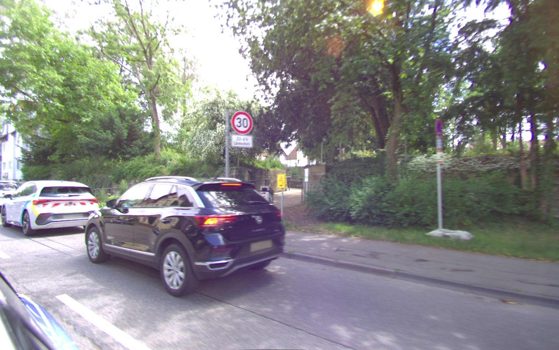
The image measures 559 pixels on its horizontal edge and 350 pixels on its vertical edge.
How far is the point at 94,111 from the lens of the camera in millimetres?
23965

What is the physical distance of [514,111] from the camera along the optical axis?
720 cm

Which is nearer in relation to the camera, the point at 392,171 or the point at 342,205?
the point at 342,205

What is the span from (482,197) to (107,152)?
21759 mm

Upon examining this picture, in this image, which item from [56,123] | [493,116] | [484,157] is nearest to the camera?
[493,116]

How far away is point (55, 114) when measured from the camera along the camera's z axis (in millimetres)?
19983

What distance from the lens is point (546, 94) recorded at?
726 cm

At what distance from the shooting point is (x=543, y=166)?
24.0ft

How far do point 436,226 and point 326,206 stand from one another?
291cm

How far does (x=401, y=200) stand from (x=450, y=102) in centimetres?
255

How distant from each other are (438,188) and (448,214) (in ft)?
2.90

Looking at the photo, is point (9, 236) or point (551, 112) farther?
point (9, 236)

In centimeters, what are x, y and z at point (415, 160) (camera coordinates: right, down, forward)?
(490, -45, 1011)

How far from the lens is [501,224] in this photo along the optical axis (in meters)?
7.30

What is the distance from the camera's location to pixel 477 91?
7313 millimetres

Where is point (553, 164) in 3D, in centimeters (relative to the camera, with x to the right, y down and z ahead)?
(679, -21, 709)

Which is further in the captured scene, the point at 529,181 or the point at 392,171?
the point at 392,171

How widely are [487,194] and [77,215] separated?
1148 cm

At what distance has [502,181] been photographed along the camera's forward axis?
8.04 metres

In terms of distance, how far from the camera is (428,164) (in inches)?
382

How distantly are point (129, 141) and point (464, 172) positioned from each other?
849 inches

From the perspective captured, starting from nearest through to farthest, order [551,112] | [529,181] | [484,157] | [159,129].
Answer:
1. [551,112]
2. [529,181]
3. [484,157]
4. [159,129]

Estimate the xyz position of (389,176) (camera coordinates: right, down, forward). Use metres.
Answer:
(3.45, 0.06, 8.72)
